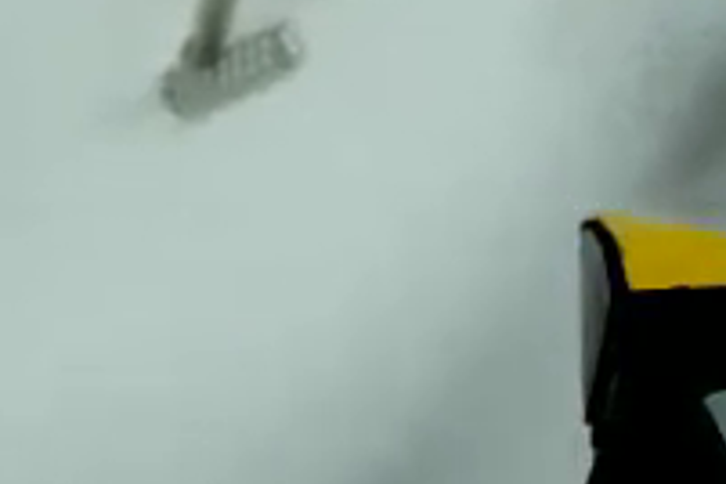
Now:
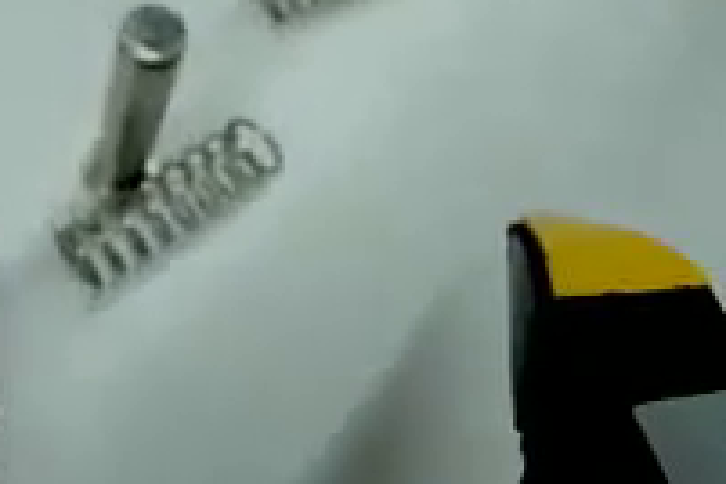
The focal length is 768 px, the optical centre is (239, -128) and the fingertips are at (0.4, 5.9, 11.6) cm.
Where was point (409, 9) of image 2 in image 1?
out of view
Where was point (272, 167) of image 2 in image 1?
[300, 65]
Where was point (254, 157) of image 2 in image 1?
[290, 54]
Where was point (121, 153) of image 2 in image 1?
[206, 37]
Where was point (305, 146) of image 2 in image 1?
[321, 54]
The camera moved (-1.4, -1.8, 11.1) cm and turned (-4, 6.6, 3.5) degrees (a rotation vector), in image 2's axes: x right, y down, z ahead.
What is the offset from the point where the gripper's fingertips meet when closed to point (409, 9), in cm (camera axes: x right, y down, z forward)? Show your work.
Match in image 1: out of view, so can't triangulate
Depth ≈ 21.6 cm
Right of the camera ≈ 4.9 cm
Down from the camera ≈ 4.0 cm
From the fingertips = (right, down, depth) - fingertips = (4.9, 4.0, 21.6) - (0.4, 5.9, 11.6) = (4.5, -1.9, 10.0) cm
Is that point where the fingertips would close? no
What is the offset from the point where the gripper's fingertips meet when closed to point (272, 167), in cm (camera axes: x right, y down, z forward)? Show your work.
Match in image 1: (300, 65)
Lens distortion: large, but it mostly cancels out here
Corrected for the turn = (300, 65) rotated by (4, -6.6, -3.5) degrees = (221, 7)
Disparity in y = 7 - 167 = -160 px
Pixels from centre = 7 - (-128) = 135 px
Depth = (focal length * move down - pixels from centre * move ahead) / disparity = (768 * (-1.8) - 135 * 11.1) / (-160) = (-1382.4 - 1498.5) / (-160) = -2880.9 / (-160) = 18.0 cm
Right of the camera ≈ 0.8 cm
Down from the camera ≈ 7.3 cm
From the fingertips = (right, down, depth) - fingertips = (0.8, 7.3, 18.0) - (0.4, 5.9, 11.6) = (0.4, 1.4, 6.4) cm
Is that point where the fingertips would close? no
